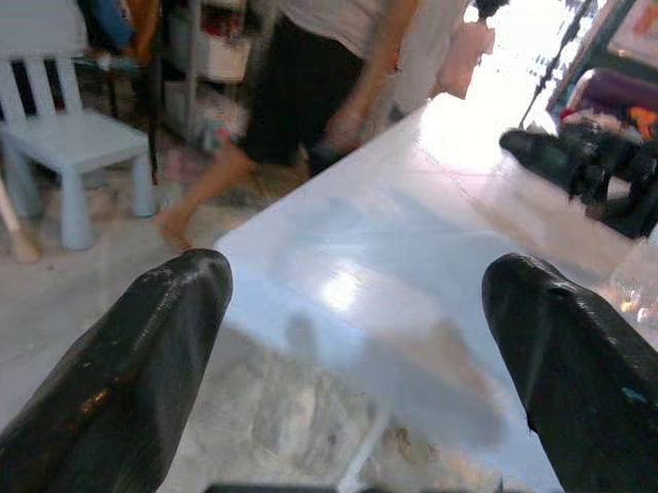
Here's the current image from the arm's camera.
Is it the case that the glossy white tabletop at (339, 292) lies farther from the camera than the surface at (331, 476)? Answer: no
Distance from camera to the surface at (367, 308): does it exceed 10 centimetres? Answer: yes
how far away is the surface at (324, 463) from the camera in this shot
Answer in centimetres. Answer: I'd say 94.0 centimetres.
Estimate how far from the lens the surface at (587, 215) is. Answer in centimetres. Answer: Approximately 25.8 centimetres.
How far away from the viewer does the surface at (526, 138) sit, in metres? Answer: The depth is 0.273 metres.
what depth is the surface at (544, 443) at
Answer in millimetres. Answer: It's about 78 millimetres away.
